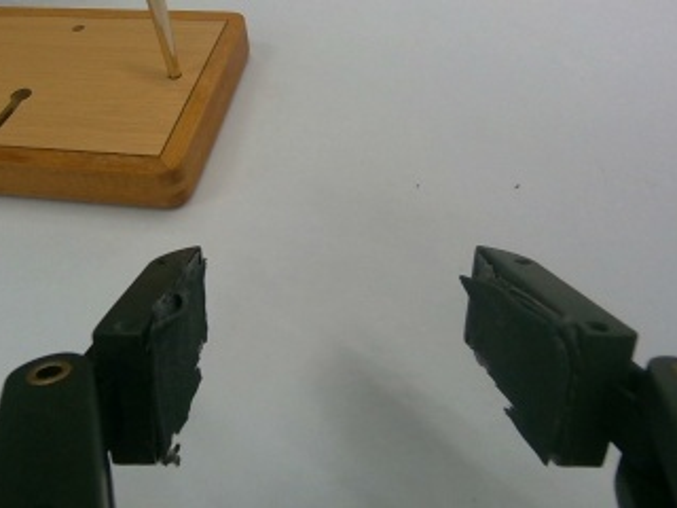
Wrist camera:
In the real scene, pixel [15, 333] and the thin pale wooden peg at [163, 41] are separated by 13.5 cm, point to point.
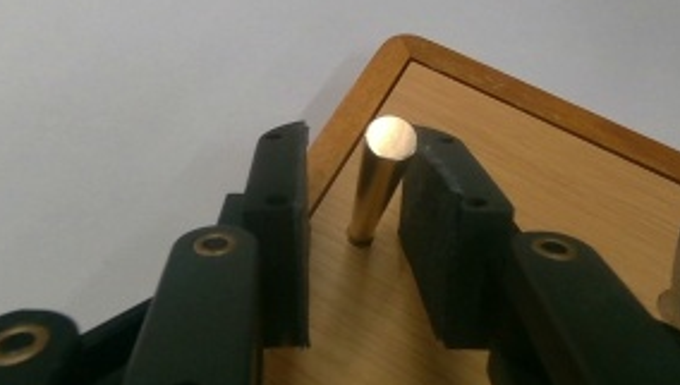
In the real scene, the brass peg at [379, 182] and pixel [108, 118] are separated by 9.7 cm, point to point.
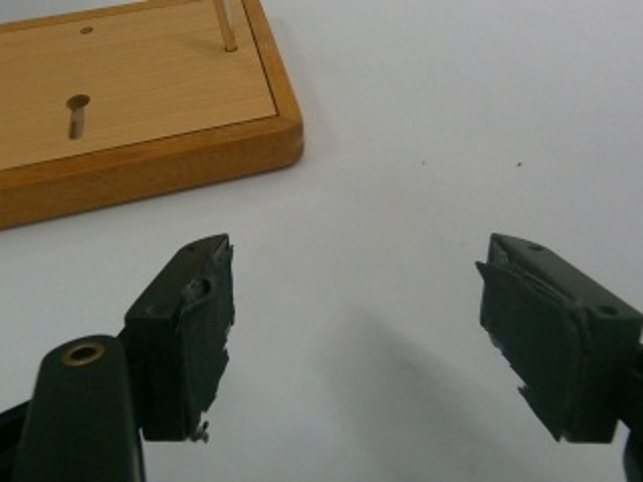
In the real scene, the thin peg at [224, 25] and pixel [19, 69] are separated by 9.4 cm, point to point.
